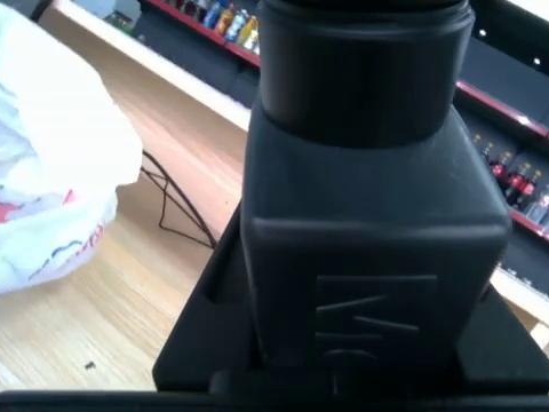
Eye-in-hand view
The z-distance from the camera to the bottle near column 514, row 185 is 150.4 centimetres.
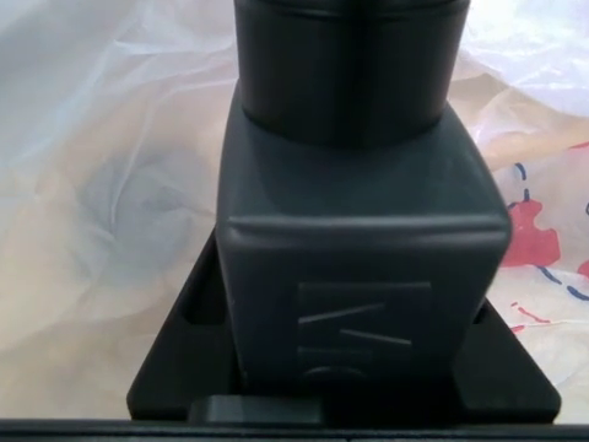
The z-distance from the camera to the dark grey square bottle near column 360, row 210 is 5.2 centimetres.
